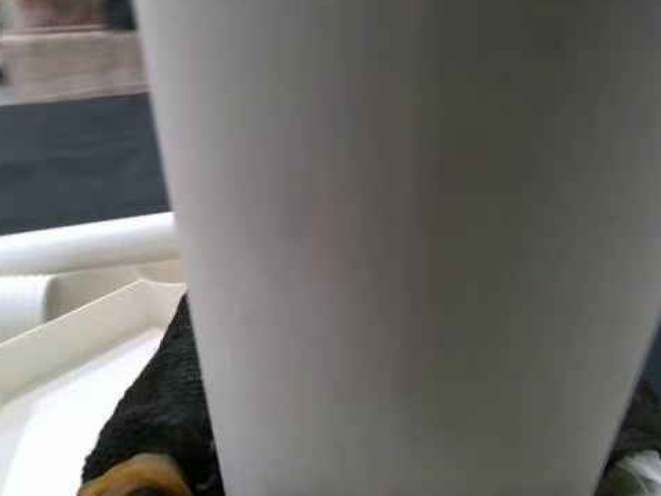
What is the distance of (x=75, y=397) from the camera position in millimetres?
288

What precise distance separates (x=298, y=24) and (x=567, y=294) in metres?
0.03

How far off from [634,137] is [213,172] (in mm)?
31

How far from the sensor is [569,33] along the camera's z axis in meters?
0.04

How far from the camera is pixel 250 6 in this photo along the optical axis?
0.124ft

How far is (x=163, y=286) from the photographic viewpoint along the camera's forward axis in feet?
1.09

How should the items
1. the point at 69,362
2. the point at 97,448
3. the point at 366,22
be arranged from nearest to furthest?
1. the point at 366,22
2. the point at 97,448
3. the point at 69,362

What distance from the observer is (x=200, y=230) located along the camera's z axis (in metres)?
0.05

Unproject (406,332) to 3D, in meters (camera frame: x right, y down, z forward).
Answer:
(0.006, 0.007, 0.046)

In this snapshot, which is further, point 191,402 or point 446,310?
point 191,402

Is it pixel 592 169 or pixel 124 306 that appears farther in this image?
pixel 124 306

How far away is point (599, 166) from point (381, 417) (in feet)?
0.09

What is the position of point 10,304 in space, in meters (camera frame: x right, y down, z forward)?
(-0.174, 0.031, 0.299)

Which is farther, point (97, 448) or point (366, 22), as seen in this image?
point (97, 448)

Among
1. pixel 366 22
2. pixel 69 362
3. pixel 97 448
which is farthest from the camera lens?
pixel 69 362

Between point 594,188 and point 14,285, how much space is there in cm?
33.2

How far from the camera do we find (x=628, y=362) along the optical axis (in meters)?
0.05

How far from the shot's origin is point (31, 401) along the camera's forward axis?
286 mm

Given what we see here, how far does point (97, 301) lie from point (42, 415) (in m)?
0.07

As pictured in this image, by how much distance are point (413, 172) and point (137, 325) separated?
314 millimetres

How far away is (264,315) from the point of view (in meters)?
0.05

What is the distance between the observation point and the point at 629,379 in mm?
57

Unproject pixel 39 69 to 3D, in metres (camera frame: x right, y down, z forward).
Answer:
(-0.601, -0.366, 1.142)
